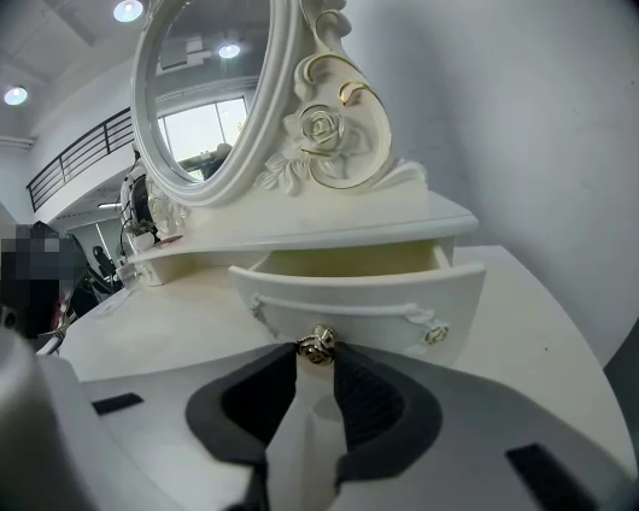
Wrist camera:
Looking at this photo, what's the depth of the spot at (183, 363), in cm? 15.1 cm
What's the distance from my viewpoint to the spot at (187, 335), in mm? 194 mm
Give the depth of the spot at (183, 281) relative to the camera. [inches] 14.2 in
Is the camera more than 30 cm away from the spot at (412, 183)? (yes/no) no
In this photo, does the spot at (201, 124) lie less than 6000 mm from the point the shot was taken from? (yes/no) yes
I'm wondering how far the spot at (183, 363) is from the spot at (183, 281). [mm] 275 mm
